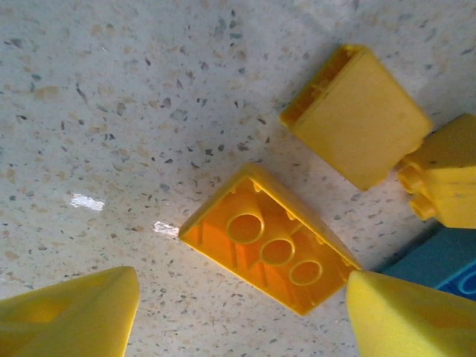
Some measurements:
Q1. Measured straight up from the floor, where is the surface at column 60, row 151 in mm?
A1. 0 millimetres

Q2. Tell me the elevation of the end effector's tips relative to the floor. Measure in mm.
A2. 31 millimetres

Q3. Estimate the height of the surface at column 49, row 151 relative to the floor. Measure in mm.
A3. 0 millimetres

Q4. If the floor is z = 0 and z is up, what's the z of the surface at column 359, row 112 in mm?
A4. 15 millimetres

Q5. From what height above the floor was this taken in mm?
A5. 98 millimetres

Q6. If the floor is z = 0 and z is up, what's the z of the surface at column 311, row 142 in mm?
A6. 15 millimetres

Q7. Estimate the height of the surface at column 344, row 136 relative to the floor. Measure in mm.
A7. 15 millimetres

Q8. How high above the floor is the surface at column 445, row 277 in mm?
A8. 23 millimetres

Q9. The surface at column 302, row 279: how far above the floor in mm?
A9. 21 millimetres

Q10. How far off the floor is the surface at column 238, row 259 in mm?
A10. 20 millimetres

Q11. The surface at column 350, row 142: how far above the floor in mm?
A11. 15 millimetres

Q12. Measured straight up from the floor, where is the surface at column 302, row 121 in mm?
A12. 15 millimetres

